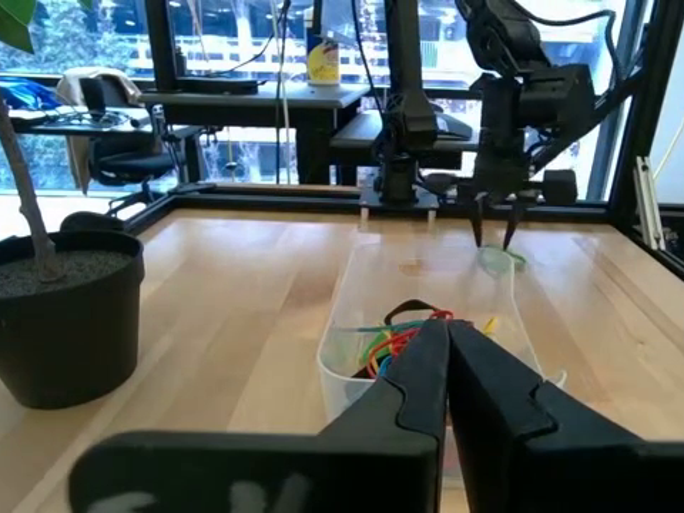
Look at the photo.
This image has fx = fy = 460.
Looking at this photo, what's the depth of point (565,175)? 20.5 inches
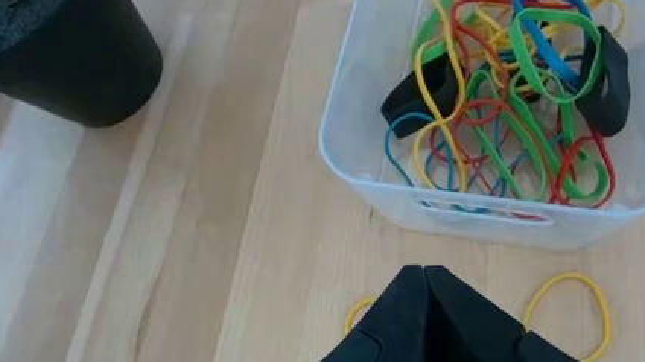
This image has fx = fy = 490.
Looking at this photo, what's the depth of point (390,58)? 11.4 inches
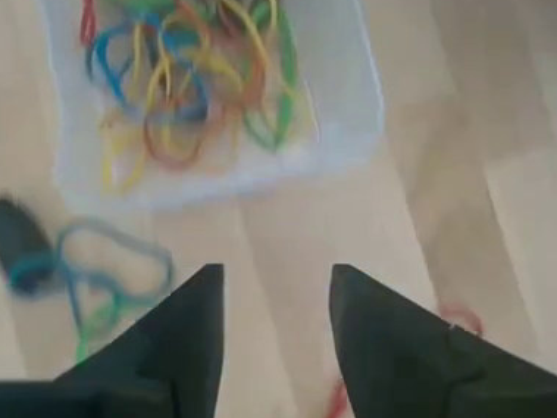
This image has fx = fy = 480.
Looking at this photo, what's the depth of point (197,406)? 3.1 inches
